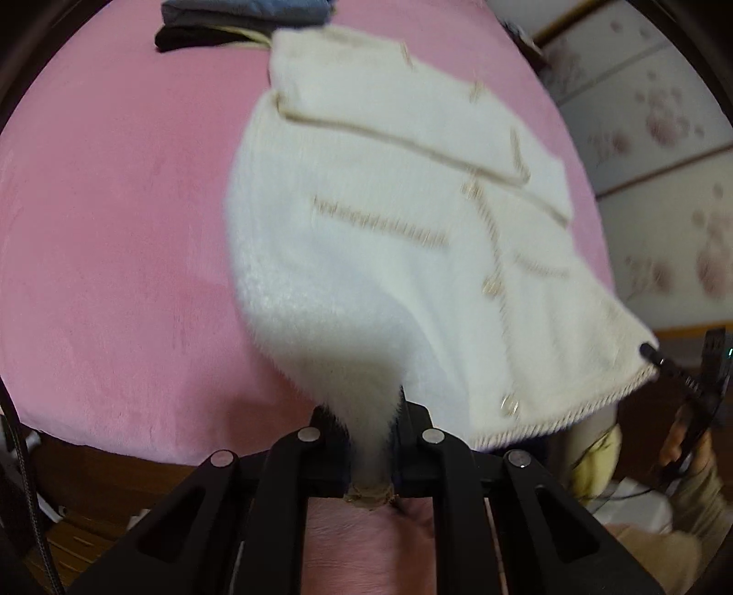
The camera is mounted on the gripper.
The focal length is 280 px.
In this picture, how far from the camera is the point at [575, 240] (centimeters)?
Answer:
43.0
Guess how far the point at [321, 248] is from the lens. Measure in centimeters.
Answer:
22.7
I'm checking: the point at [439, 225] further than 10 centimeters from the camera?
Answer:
yes
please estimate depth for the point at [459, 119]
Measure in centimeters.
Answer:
34.9
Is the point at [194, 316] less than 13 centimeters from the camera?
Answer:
no
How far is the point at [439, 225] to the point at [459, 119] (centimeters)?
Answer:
22.8
